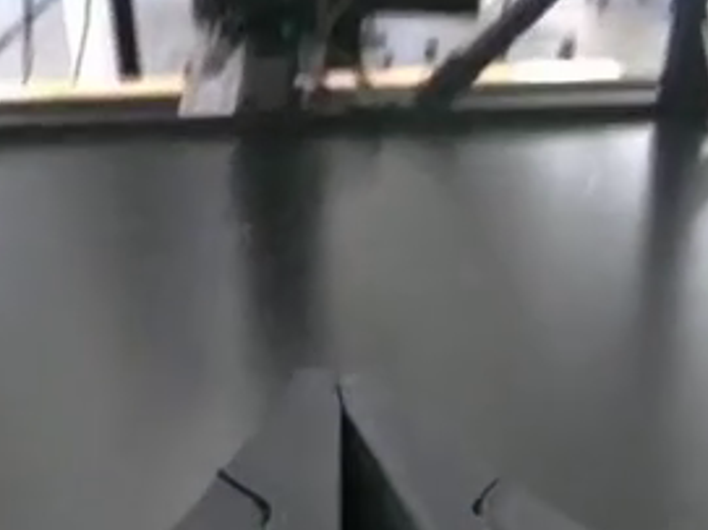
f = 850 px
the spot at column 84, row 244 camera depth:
22.6 inches
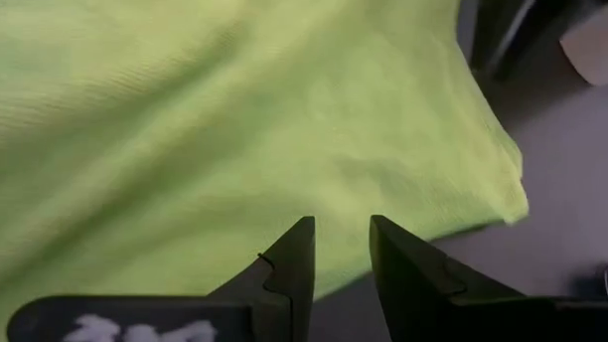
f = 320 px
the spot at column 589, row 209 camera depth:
11.8 inches
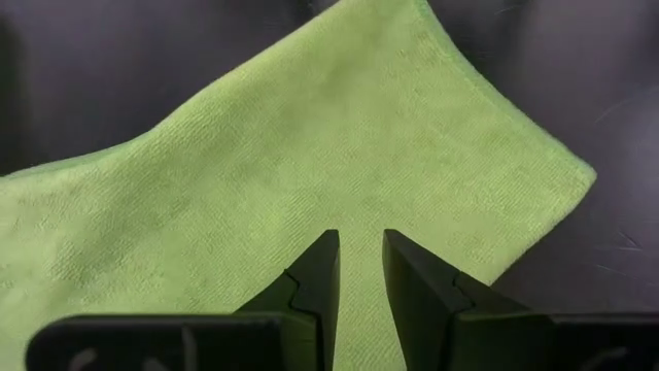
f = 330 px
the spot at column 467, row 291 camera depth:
2.6 inches
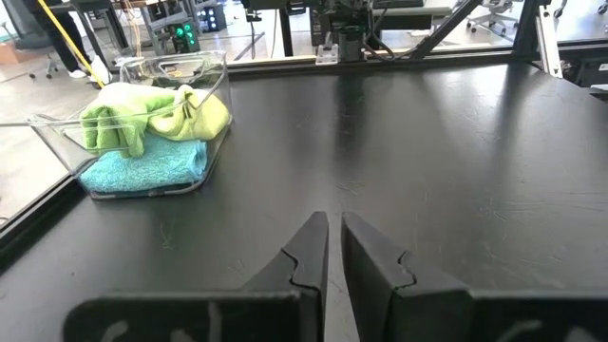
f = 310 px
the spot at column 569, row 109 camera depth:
18.2 inches
